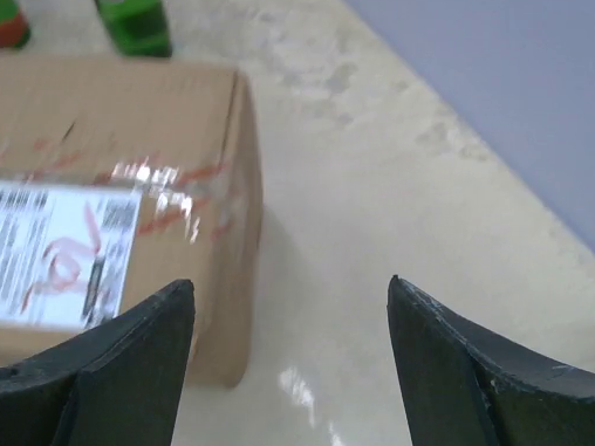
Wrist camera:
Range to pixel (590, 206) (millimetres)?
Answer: The depth is 424 mm.
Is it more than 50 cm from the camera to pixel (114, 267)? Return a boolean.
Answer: false
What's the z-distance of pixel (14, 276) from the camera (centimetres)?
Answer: I'd say 23.2 cm.
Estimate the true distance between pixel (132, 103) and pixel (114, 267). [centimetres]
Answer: Somewhere around 10.2 cm.
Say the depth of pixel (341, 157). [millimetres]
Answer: About 482 mm.
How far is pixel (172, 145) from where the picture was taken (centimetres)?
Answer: I'd estimate 26.1 cm.
